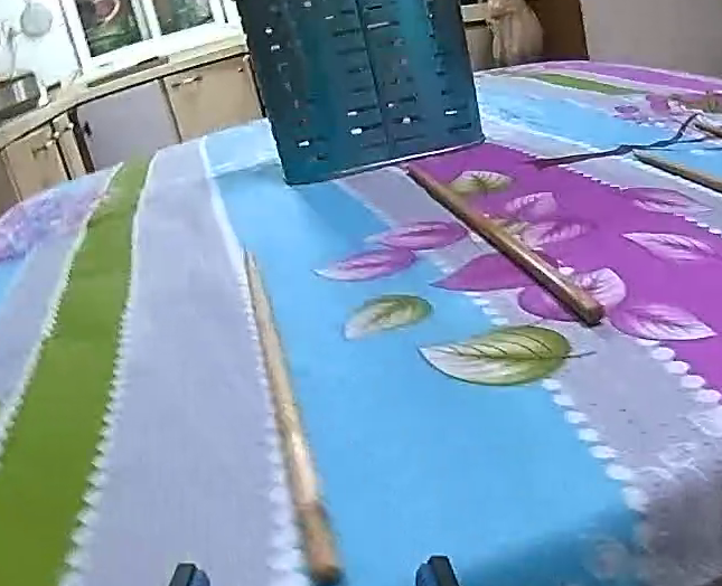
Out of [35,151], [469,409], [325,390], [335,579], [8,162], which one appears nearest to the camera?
[335,579]

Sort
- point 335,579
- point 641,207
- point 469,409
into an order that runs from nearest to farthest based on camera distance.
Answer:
point 335,579
point 469,409
point 641,207

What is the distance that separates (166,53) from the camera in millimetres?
3195

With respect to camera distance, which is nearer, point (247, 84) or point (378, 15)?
point (378, 15)

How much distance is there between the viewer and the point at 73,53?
307.9 cm

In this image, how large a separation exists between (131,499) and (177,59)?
3.048 metres

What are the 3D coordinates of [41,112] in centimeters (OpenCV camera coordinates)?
(-104.5, -64.7, 208.7)

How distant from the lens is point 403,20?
43.4 centimetres

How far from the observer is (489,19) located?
5.205 feet

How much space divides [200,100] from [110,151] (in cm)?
45.7

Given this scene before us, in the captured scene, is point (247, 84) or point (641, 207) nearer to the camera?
point (641, 207)

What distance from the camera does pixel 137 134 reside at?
288.0 centimetres

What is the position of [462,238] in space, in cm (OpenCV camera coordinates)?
(4.5, -2.5, 30.7)

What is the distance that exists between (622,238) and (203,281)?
0.631 ft

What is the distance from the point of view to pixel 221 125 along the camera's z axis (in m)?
2.954

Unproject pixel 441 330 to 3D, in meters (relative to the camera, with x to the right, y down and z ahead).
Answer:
(0.027, 0.012, 0.232)

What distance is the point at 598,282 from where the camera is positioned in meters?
0.244

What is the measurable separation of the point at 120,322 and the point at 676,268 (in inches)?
9.35

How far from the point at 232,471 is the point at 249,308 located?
11.3 centimetres

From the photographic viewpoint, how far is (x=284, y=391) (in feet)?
0.696

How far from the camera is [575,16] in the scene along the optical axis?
146.2 cm

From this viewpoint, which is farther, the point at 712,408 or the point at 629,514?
the point at 712,408
